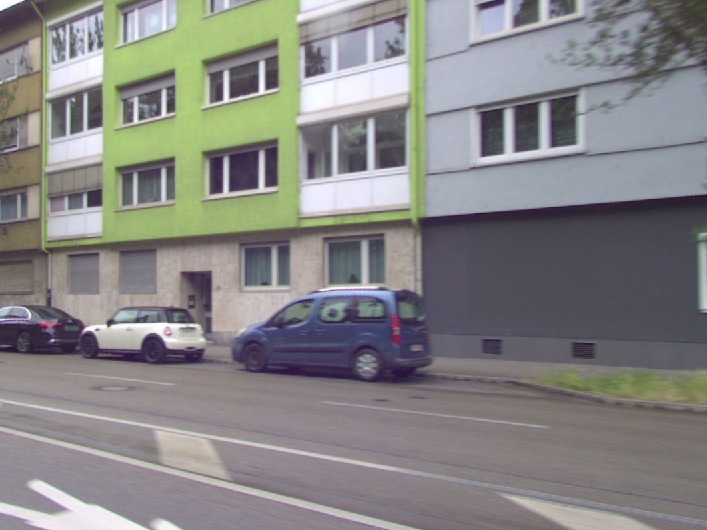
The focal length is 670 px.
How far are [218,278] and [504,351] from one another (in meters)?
8.94

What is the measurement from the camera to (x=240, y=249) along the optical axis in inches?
803

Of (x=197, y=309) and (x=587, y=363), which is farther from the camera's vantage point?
(x=197, y=309)

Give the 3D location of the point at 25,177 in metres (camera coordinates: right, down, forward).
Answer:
(-13.20, -3.51, 25.18)

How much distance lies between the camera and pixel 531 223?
16346 mm

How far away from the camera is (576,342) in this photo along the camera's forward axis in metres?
15.8

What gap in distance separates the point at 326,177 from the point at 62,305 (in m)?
11.9

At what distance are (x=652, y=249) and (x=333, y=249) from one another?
788 centimetres

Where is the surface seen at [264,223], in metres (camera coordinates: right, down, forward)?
(-2.61, -1.20, 19.41)

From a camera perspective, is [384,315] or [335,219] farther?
[335,219]

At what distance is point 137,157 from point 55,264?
6.13 m

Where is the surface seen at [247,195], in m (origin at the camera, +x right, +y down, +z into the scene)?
(-3.24, -2.06, 20.05)

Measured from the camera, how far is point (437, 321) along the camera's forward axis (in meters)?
17.4

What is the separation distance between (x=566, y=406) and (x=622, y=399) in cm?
98

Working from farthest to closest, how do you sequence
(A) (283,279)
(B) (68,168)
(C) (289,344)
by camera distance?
(B) (68,168)
(A) (283,279)
(C) (289,344)

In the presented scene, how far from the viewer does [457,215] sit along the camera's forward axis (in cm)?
1697

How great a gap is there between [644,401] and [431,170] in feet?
27.3

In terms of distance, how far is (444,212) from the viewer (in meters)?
17.1

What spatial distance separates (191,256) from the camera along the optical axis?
21.2 m

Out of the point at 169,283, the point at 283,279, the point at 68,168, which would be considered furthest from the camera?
the point at 68,168

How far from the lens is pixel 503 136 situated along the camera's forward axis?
16.9 m

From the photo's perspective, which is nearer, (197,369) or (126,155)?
(197,369)

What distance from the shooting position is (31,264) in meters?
25.4
